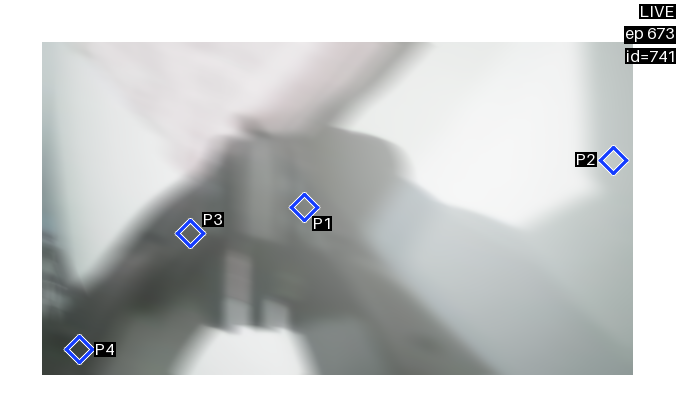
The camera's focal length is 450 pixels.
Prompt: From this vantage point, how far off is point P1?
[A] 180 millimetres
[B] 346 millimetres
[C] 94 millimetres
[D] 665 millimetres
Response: C

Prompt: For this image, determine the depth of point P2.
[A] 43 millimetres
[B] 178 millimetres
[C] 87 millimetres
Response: C

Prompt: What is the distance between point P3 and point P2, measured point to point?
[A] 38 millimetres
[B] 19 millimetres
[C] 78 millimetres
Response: C

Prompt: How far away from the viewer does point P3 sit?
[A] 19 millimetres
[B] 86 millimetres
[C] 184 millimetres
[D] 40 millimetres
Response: B

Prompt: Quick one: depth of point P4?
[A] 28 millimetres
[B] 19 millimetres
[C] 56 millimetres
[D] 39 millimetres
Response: C

